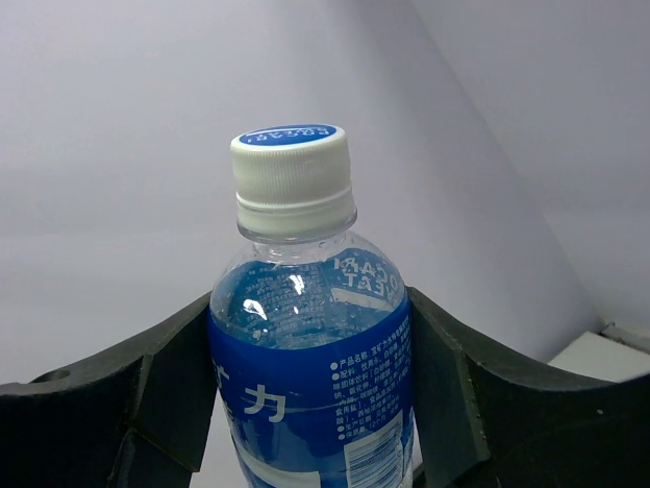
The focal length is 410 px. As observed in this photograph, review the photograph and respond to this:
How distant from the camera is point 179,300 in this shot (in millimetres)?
584

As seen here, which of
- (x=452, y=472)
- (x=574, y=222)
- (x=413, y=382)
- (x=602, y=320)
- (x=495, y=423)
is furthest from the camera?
(x=602, y=320)

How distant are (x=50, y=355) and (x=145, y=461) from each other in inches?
22.96

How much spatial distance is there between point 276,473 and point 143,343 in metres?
0.048

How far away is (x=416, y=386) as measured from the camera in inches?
4.90

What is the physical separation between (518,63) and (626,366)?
44.9 centimetres

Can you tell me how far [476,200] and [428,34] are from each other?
0.863ft

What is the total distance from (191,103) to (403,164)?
318mm

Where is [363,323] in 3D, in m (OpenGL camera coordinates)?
(0.009, -0.018, -0.095)

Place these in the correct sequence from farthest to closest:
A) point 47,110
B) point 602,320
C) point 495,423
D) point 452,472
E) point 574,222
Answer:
point 602,320, point 574,222, point 47,110, point 452,472, point 495,423

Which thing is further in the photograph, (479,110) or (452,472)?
(479,110)

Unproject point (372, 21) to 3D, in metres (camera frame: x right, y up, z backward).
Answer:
(0.069, 0.326, -0.601)

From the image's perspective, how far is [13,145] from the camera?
50.4 centimetres

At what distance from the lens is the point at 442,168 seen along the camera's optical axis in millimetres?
635

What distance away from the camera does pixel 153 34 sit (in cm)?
55.0

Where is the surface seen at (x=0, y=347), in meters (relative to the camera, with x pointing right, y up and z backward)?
(-0.422, -0.135, -0.532)

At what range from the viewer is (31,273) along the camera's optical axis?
0.533 metres

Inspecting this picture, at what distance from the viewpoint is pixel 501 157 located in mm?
647

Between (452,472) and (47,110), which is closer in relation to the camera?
(452,472)

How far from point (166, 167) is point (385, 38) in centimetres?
36.9

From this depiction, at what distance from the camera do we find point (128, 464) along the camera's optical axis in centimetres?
7.5

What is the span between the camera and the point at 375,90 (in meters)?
0.610

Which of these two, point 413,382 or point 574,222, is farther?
point 574,222
